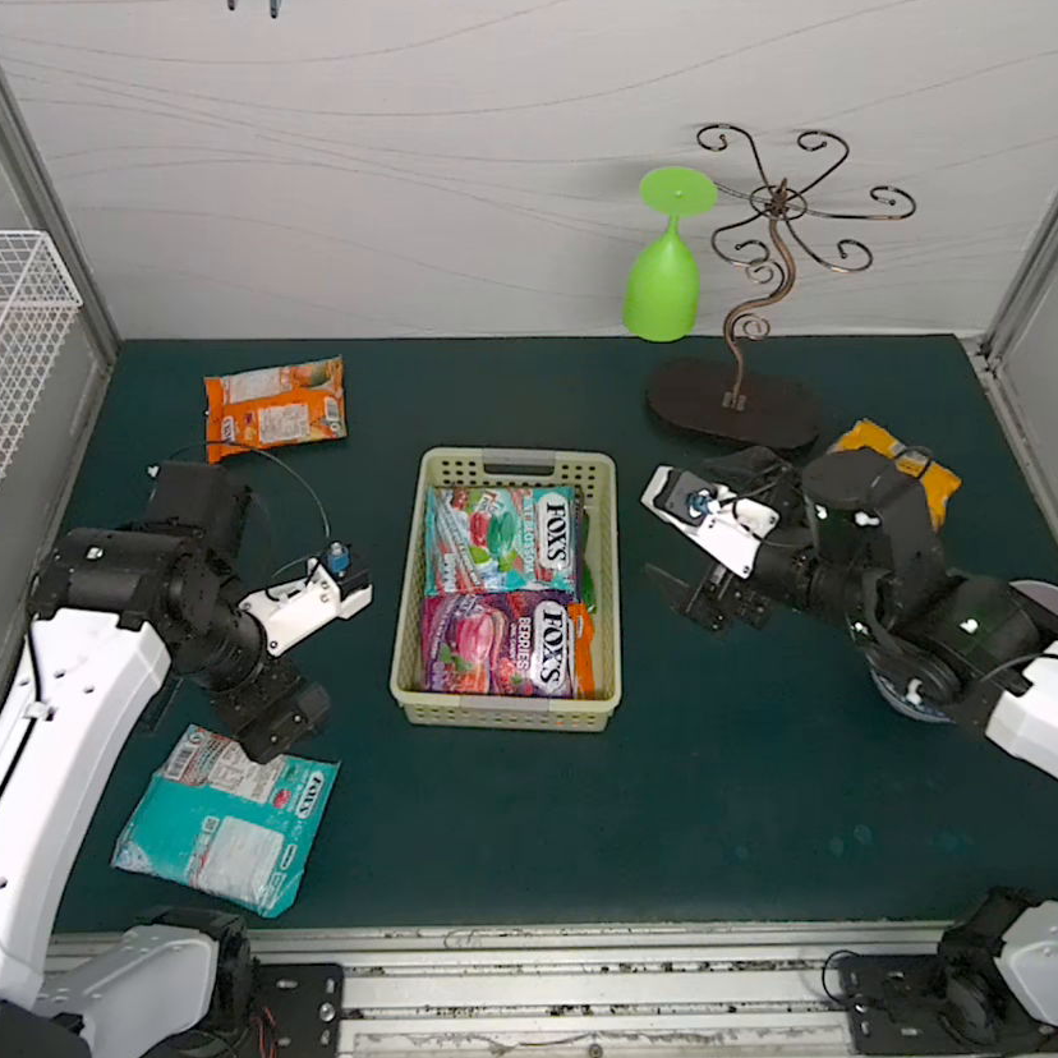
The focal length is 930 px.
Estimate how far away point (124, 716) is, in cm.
49.0
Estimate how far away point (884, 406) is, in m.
1.193
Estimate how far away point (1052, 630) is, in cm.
53.4
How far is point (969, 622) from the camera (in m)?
0.543
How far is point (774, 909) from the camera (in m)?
0.809
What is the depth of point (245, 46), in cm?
95.8
